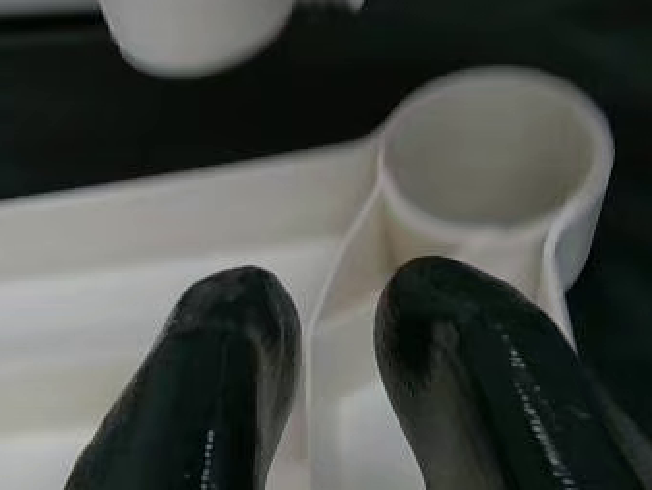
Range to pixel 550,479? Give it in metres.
About 0.061m.
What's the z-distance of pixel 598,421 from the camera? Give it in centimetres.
About 6.6cm.
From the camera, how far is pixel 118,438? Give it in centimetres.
About 6.5cm.
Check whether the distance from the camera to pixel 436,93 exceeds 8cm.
Yes.
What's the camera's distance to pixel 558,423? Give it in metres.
About 0.065m.
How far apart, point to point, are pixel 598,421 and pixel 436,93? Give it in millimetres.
About 123mm.
